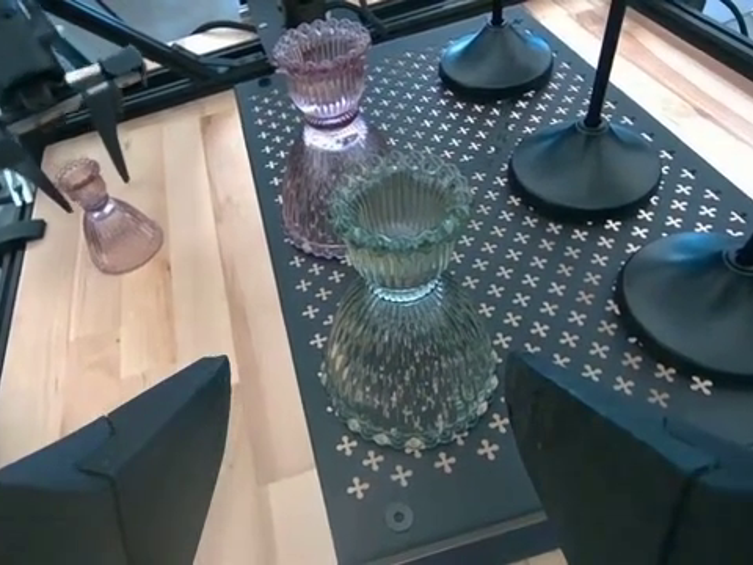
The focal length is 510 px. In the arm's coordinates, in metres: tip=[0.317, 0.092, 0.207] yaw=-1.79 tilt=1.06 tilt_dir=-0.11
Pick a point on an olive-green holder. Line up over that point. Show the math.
Olive-green holder: at (402, 306)
Going straight down, the gripper lands at: (405, 498)
Error right in the picture ≈ 0.008 m
Error up in the picture ≈ 0.040 m
Picture right, in the arm's axes = (cos(yaw), sin(yaw)) = (cos(-1.79), sin(-1.79)) = (-0.217, -0.976)
Picture up, in the arm's axes = (-sin(yaw), cos(yaw)) = (0.976, -0.217)
Move = error right * picture right + error up * picture up = 0.008 * (-0.217, -0.976) + 0.040 * (0.976, -0.217) = (0.037, -0.016) m
New position = tip + move = (0.317, 0.092) + (0.037, -0.016) = (0.354, 0.076) m
Distance to move = sqrt(0.037^2 + (-0.016)^2) = 0.040 m
Lined up before moving (within 0.02 m)? 0.040 >= 0.02, so no
